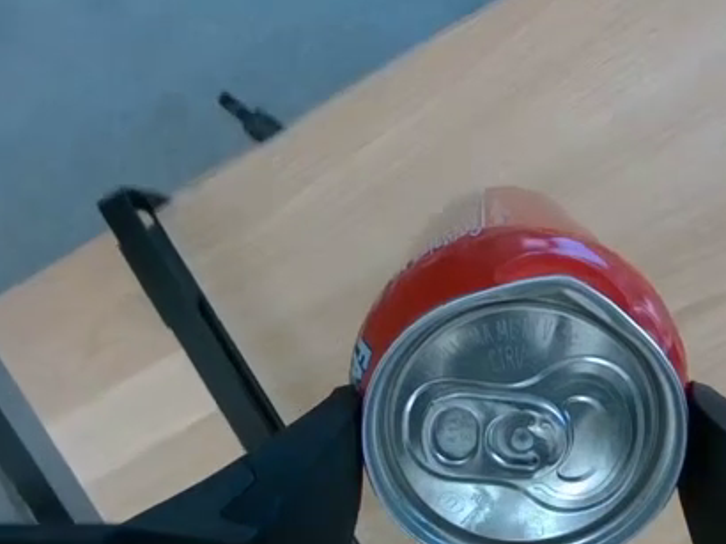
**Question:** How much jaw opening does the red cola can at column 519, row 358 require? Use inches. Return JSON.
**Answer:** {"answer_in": 2.3}

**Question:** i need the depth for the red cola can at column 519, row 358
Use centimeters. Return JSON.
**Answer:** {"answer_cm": 9.5}

